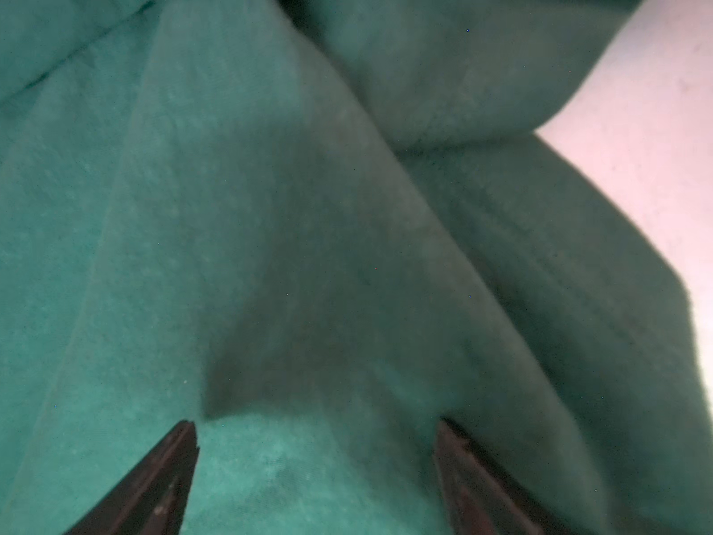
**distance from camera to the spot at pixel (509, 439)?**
8.7 cm

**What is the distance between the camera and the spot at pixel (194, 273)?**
8.9 cm

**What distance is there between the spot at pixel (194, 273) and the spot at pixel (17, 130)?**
7.8 cm

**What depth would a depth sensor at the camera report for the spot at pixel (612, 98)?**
8.9 cm

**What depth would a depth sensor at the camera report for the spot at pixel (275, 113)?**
8.0 cm

